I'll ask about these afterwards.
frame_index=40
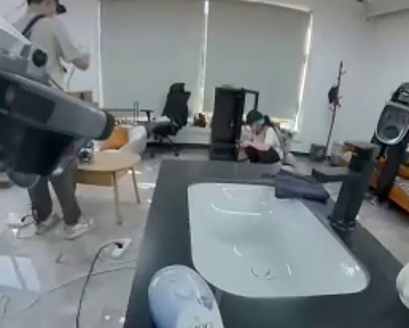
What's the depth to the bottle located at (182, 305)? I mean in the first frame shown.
It's roughly 19.8 cm from the lens.
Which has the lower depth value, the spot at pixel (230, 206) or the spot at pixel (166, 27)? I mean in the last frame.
The nearer one is the spot at pixel (230, 206).
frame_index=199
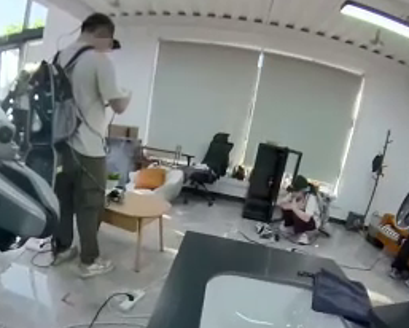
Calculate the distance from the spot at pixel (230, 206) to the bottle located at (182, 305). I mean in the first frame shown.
That's roughly 45.9 cm.
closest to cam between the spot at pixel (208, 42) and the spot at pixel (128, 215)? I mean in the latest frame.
Looks like the spot at pixel (128, 215).
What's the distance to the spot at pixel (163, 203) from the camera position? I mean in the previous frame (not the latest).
Roughly 50.9 cm.
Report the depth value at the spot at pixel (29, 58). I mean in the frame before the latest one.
The spot at pixel (29, 58) sits about 19.7 cm away.
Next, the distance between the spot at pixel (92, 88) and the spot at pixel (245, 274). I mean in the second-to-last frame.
Around 416.0 cm.
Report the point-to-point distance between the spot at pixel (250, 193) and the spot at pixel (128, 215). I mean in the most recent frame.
That's roughly 221.2 cm.
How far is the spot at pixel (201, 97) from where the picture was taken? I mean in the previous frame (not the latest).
About 413.0 cm.
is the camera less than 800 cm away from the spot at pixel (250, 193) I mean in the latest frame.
Yes.
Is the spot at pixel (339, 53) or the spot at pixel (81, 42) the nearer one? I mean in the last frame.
It's the spot at pixel (81, 42).
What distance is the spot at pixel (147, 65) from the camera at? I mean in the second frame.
It's 408.9 cm away.
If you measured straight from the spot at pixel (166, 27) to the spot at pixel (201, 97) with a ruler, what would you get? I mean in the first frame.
Looks like 128.3 cm.
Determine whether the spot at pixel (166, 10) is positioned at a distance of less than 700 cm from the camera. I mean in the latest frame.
Yes.
